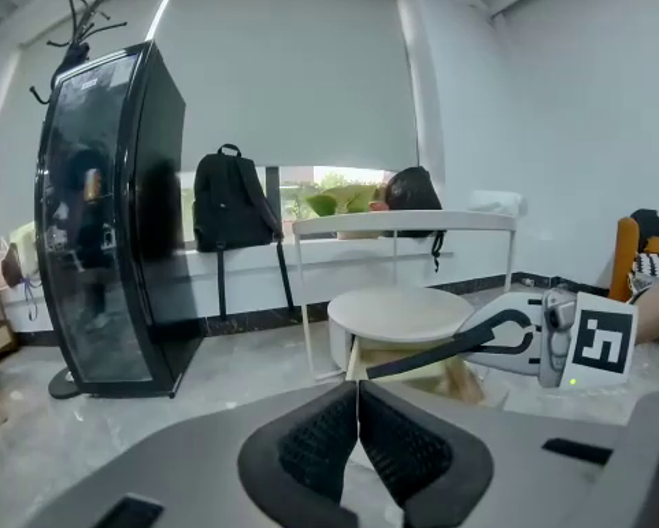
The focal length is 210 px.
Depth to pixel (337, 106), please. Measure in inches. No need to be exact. 44 inches
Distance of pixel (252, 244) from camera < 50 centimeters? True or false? false
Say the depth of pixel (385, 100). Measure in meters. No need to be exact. 1.16 meters
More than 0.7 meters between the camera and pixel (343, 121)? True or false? true
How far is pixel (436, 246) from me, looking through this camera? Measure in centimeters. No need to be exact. 108 centimeters
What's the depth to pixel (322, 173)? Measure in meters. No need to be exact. 1.19 meters
